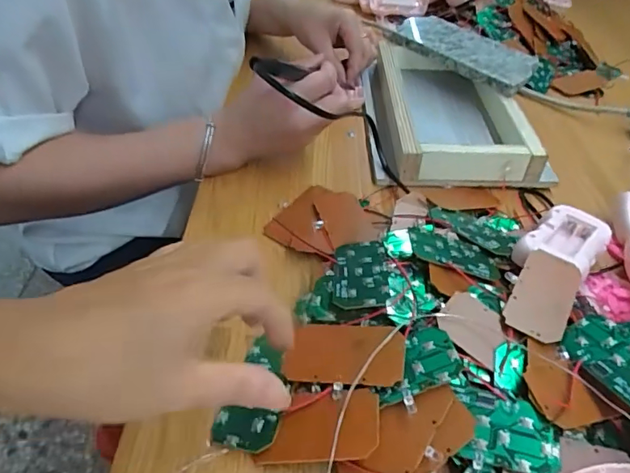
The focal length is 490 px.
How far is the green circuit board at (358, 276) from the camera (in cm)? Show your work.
Edge pixels: (362, 242), (362, 309)
Physical span ≈ 4.8 cm
Span in pixels = 309 - 242 = 67 px
Distance from the camera = focal length × physical span / span in pixels = 490 × 4.8 / 67 = 35.1 cm
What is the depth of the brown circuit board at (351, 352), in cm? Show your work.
Edge pixels: (284, 352), (404, 358)
Physical span ≈ 7.4 cm
Span in pixels = √((404 - 284)² + (358 - 352)²) = 120 px
Distance from the camera = focal length × physical span / span in pixels = 490 × 7.4 / 120 = 30.2 cm
